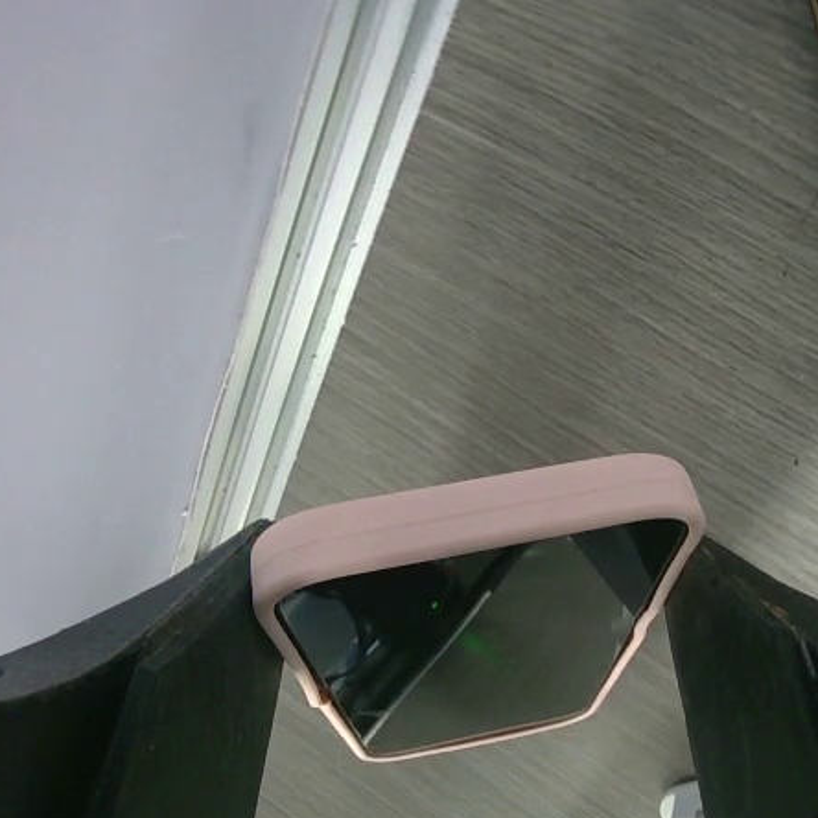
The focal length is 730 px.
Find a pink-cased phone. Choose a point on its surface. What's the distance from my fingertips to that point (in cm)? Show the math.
Where the fingertips would meet: pixel (479, 535), depth: about 14.9 cm
Pink-cased phone: pixel (365, 535), depth: about 11.0 cm
Ahead = object depth - fingertip depth = 11.0 - 14.9 = -3.9 cm
Right of the fingertips: about -1.6 cm
Down from the fingertips: about -0.5 cm
Total distance = sqrt(ahead^2 + right^2 + down^2) = sqrt((-3.9)^2 + (-1.6)^2 + (-0.5)^2) = 4.2 cm
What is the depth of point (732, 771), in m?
0.104
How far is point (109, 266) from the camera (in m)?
0.251
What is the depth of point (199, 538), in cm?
37.8
